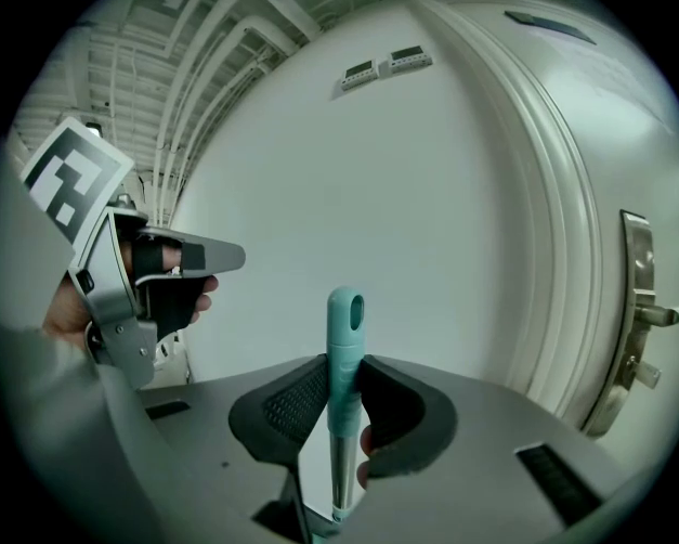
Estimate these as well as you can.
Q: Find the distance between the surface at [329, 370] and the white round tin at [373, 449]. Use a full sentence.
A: This photo doesn't show any white round tin.
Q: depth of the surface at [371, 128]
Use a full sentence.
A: Looking through the camera, the surface at [371, 128] is about 21.8 centimeters away.
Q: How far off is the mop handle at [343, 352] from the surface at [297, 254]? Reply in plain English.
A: Straight-line distance, the surface at [297, 254] to the mop handle at [343, 352]: 22.9 centimeters.
